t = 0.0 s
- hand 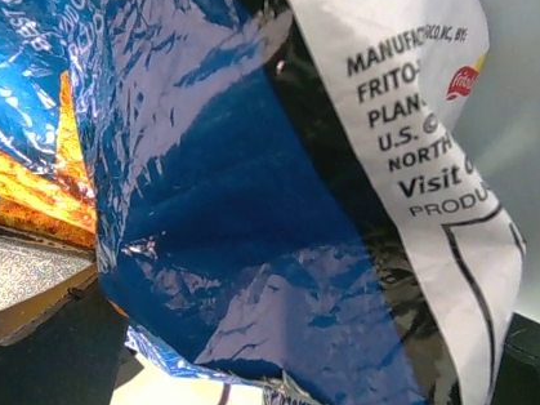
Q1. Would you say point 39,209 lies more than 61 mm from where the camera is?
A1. Yes.

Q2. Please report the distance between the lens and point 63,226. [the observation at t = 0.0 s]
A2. 150 mm.

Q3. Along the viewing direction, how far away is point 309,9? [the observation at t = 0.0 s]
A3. 61 mm.

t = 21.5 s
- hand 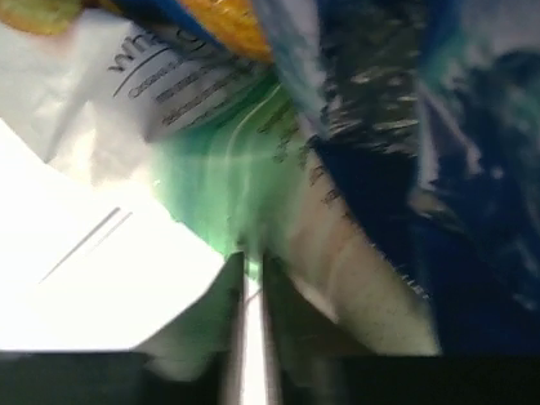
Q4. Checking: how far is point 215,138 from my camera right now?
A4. 117 mm.

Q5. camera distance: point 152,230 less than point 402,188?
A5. No.

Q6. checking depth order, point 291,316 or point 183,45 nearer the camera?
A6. Point 291,316.

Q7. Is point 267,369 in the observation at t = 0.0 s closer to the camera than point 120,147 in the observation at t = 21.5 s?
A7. Yes.

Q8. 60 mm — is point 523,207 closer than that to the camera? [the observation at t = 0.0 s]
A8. No.

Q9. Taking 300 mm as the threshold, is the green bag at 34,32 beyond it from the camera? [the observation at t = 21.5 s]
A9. No.

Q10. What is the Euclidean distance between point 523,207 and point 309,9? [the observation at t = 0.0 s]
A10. 78 mm.

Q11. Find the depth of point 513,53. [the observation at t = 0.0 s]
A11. 92 mm.

